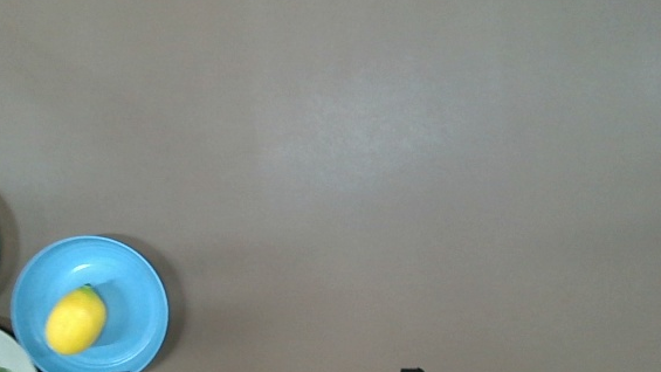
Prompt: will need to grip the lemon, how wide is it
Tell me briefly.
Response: Measured across, the lemon comes to 80 mm.

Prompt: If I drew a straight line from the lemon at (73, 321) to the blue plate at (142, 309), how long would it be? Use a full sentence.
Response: Going straight from the lemon to the blue plate covers 84 mm.

